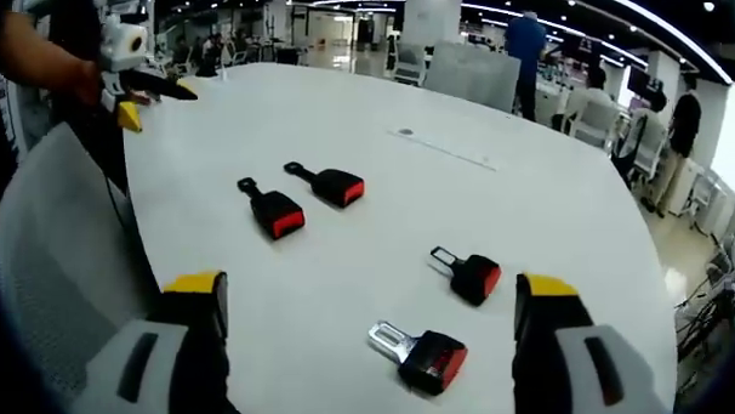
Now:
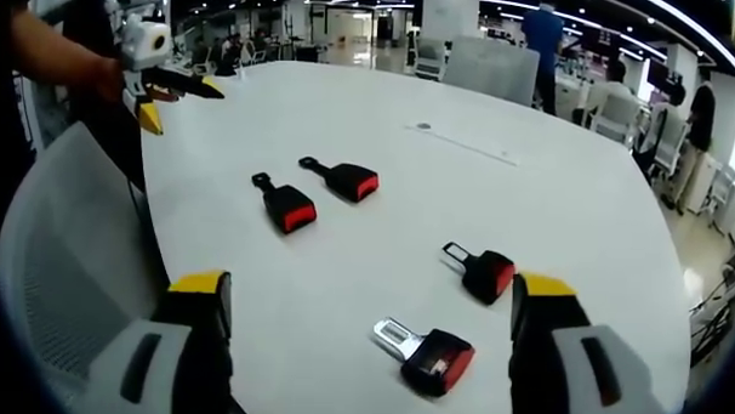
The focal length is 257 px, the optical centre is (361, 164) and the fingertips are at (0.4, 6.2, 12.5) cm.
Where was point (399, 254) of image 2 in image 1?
[387, 258]
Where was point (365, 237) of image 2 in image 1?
[353, 242]
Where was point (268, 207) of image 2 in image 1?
[255, 212]
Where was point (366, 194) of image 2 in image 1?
[353, 200]
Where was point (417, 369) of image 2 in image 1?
[416, 369]
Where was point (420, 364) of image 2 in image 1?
[419, 364]
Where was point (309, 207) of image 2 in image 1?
[298, 212]
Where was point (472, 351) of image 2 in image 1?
[465, 351]
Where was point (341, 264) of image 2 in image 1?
[331, 269]
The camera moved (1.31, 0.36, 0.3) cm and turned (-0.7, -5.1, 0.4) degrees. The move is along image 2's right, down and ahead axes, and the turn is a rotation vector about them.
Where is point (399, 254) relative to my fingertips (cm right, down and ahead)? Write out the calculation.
In image 1: (387, 258)
Lens distortion: small
With the camera's turn undone = (387, 258) rotated by (0.7, 5.1, -0.4) degrees = (411, 255)
Disparity in x = 411 - 399 = 12 px
Pixels from centre = 411 - 361 = 50 px
Depth = (focal length * move right - pixels from centre * move ahead) / disparity = (257 * 1.31 - 50 * 0.3) / 12 = (336.67 - 15) / 12 = 321.67 / 12 = 26.8 cm
Right of the camera ≈ 4.2 cm
Down from the camera ≈ 9.8 cm
Offset = (right, down, depth) - fingertips = (4.2, 9.8, 26.8) - (0.4, 6.2, 12.5) = (3.8, 3.6, 14.3) cm
Would closing now pinch that exact spot? no
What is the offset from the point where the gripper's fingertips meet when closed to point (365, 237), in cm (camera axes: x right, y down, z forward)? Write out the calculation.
In image 1: (353, 242)
Lens distortion: small
With the camera's turn undone = (353, 242) rotated by (0.7, 5.1, -0.4) degrees = (376, 239)
Disparity in x = 376 - 365 = 11 px
Pixels from centre = 376 - 361 = 15 px
Depth = (focal length * move right - pixels from centre * move ahead) / disparity = (257 * 1.31 - 15 * 0.3) / 11 = (336.67 - 4.5) / 11 = 332.17 / 11 = 30.2 cm
Right of the camera ≈ 0.5 cm
Down from the camera ≈ 8.8 cm
Offset = (right, down, depth) - fingertips = (0.5, 8.8, 30.2) - (0.4, 6.2, 12.5) = (0.1, 2.6, 17.7) cm
Would closing now pinch that exact spot? no
